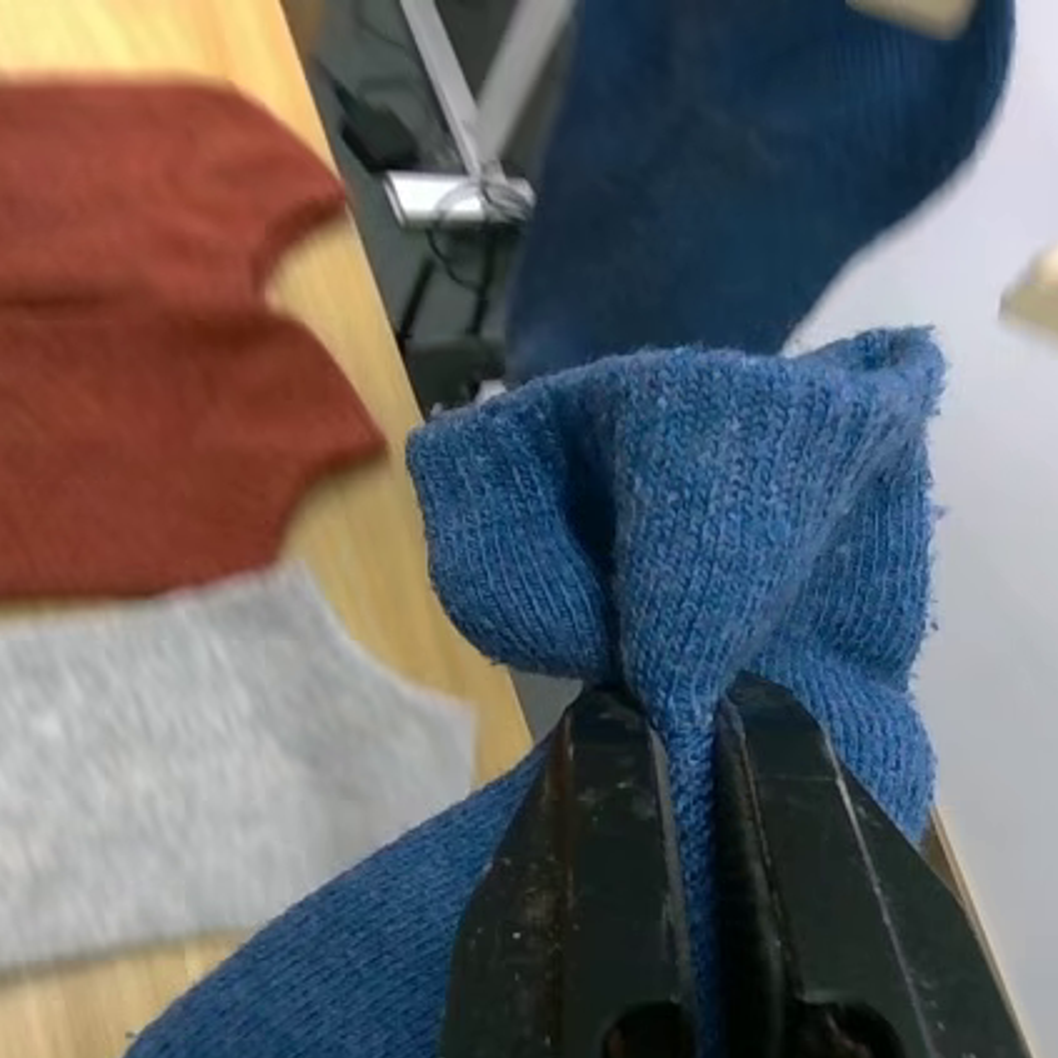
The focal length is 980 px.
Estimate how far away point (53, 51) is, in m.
0.315
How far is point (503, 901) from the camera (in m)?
0.070
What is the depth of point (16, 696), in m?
0.236
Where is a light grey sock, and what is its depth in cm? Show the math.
Pixel: (48, 789)
Edge pixels: (91, 617), (140, 941)
Apparent size = sqrt((140 - 91)^2 + (941 - 617)^2) = 328 px
Real size: about 8.3 cm
Distance = focal length * real size / apparent size = 980 * 8.3 / 328 = 24.8 cm
